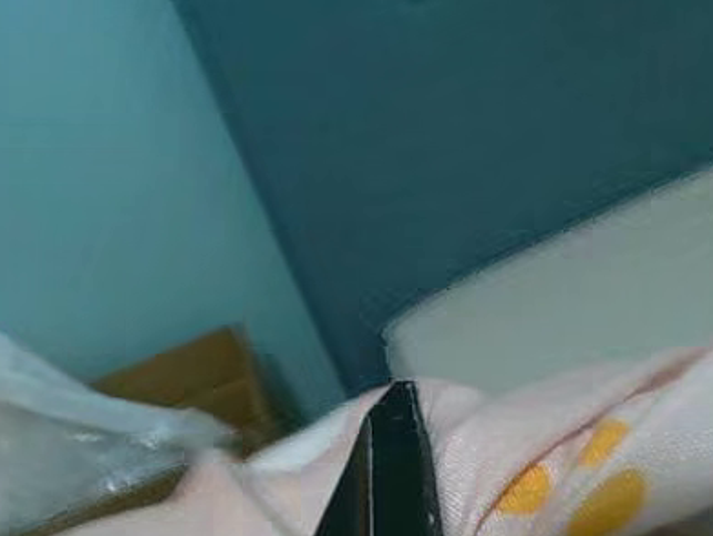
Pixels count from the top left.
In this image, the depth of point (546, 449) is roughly 0.072 m.
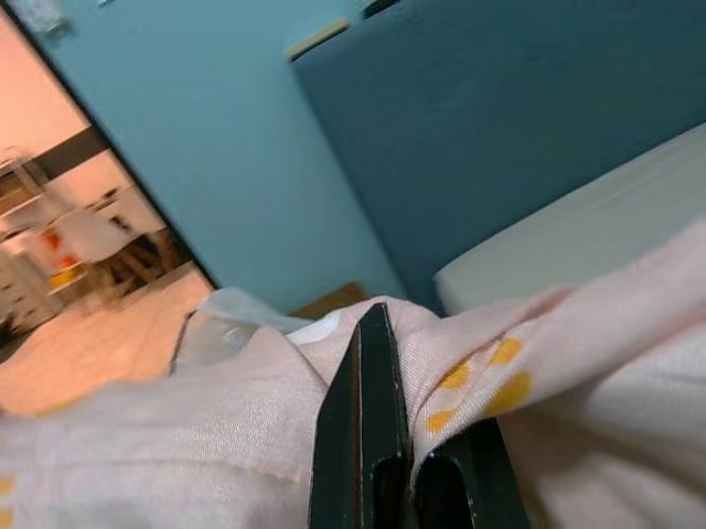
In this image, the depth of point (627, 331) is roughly 0.069 m.
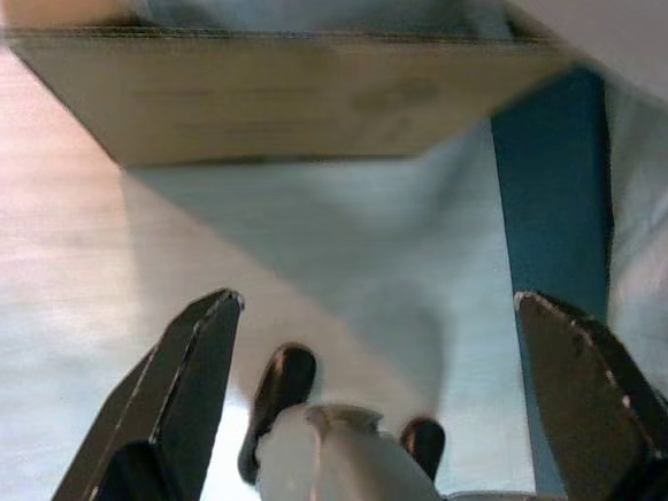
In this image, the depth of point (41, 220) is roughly 0.565 m.
